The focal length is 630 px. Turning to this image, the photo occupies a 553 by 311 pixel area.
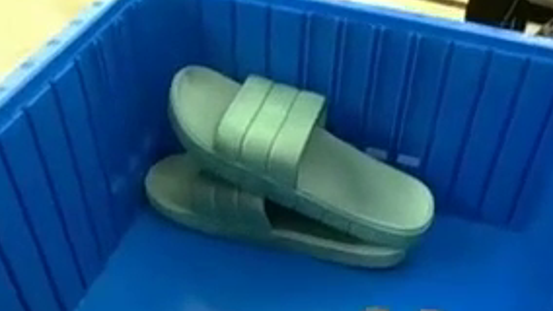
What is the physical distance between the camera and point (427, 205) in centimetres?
55.8

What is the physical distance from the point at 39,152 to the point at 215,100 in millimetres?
170

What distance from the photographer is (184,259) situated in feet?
1.861

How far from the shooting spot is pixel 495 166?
22.68 inches

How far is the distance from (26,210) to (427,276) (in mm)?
334

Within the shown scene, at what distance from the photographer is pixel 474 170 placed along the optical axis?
0.587 meters

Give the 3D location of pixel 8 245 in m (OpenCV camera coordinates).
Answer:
(-0.175, 0.061, 0.431)

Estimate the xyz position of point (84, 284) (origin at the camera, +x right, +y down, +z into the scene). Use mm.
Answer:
(-156, 107, 529)

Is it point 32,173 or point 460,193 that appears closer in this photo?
point 32,173

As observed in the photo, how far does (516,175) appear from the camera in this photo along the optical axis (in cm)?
57.4

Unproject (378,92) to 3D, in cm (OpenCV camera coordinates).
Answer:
(9.4, -5.6, 57.5)

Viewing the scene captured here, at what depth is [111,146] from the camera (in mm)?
540

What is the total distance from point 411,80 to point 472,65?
0.054 m

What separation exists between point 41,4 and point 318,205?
2240mm

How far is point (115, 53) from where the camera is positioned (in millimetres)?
530

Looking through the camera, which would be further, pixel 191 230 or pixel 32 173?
pixel 191 230

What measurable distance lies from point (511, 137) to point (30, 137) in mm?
390

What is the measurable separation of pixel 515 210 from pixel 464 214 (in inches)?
1.97

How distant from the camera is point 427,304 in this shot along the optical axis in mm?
534

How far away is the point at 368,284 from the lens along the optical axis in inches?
21.63
